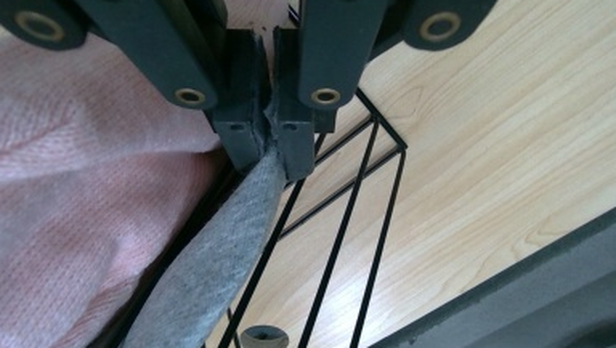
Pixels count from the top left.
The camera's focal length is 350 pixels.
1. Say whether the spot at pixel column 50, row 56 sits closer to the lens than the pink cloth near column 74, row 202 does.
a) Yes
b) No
a
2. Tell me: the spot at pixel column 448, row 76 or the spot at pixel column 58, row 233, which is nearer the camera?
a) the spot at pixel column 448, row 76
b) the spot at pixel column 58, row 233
b
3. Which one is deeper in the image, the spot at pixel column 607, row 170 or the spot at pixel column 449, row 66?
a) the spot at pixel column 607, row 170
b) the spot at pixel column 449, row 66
a
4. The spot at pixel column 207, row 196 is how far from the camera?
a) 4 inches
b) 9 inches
a
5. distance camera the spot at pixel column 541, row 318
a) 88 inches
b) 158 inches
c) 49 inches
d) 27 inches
c
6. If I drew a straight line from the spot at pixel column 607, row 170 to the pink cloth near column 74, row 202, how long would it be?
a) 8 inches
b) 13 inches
b
